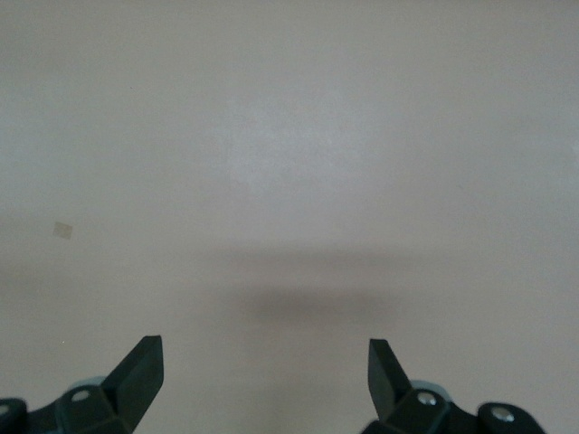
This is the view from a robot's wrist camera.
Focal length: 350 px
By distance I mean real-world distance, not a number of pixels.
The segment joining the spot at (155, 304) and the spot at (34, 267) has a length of 8 inches.
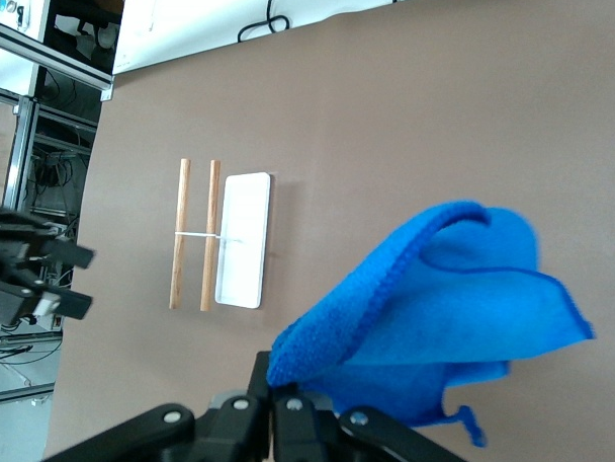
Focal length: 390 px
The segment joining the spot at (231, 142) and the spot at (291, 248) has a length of 11 inches.
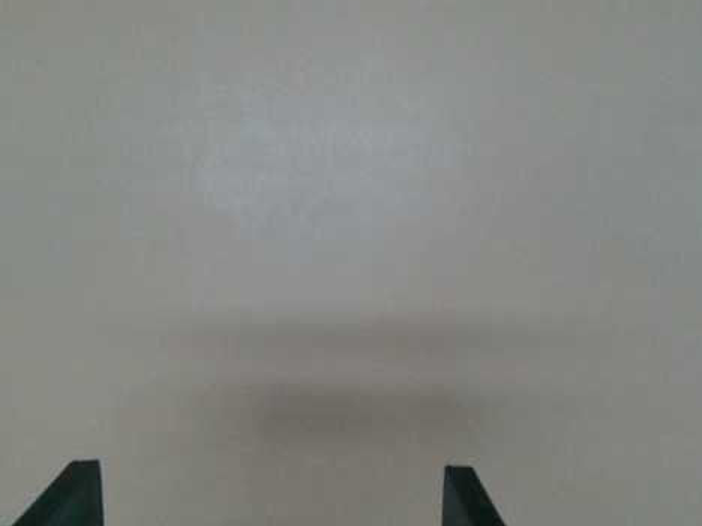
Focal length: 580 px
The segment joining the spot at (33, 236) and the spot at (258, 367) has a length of 10 inches.
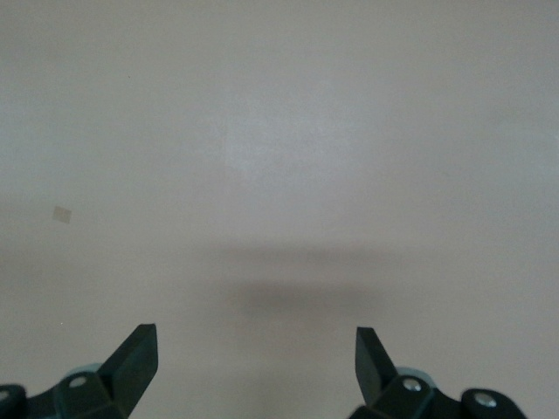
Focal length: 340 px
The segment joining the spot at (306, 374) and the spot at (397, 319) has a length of 7 inches.
